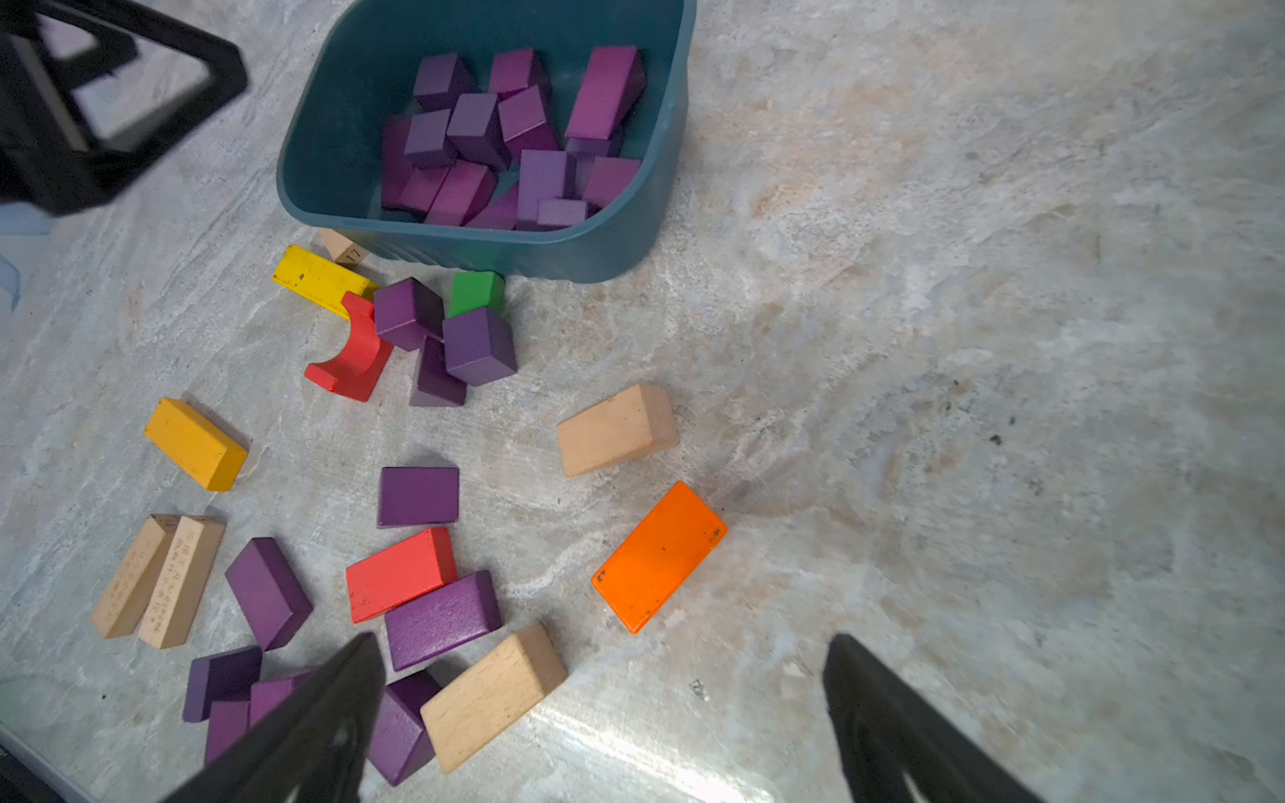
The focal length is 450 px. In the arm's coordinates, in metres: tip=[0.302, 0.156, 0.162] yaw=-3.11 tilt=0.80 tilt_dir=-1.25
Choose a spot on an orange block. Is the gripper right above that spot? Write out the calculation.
Orange block: pixel (661, 556)
Where the gripper would land: (696, 593)
Offset right in the picture: about -0.011 m
Offset up in the picture: about 0.016 m
Picture right, in the arm's axes = (cos(yaw), sin(yaw)) = (cos(-3.11), sin(-3.11)) = (-1.000, -0.032)
Picture up, in the arm's axes = (-sin(yaw), cos(yaw)) = (0.032, -1.000)
Move = offset right * picture right + offset up * picture up = -0.011 * (-1.000, -0.032) + 0.016 * (0.032, -1.000) = (0.012, -0.016) m
Target = tip + move = (0.302, 0.156) + (0.012, -0.016) = (0.314, 0.140) m
Length of the move = sqrt(0.012^2 + (-0.016)^2) = 0.02000 m
Lined up (within 0.02 m)? 0.02000 >= 0.02, so no
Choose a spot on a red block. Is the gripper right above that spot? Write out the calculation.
Red block: pixel (400, 574)
Where the gripper would land: (696, 593)
Offset right in the picture: about -0.167 m
Offset up in the picture: about 0.005 m
Picture right, in the arm's axes = (cos(yaw), sin(yaw)) = (cos(-3.11), sin(-3.11)) = (-1.000, -0.032)
Picture up, in the arm's axes = (-sin(yaw), cos(yaw)) = (0.032, -1.000)
Move = offset right * picture right + offset up * picture up = -0.167 * (-1.000, -0.032) + 0.005 * (0.032, -1.000) = (0.167, 0.000) m
Target = tip + move = (0.302, 0.156) + (0.167, 0.000) = (0.469, 0.156) m
Length of the move = sqrt(0.167^2 + 0.000^2) = 0.167 m
Lined up (within 0.02 m)? 0.167 >= 0.02, so no
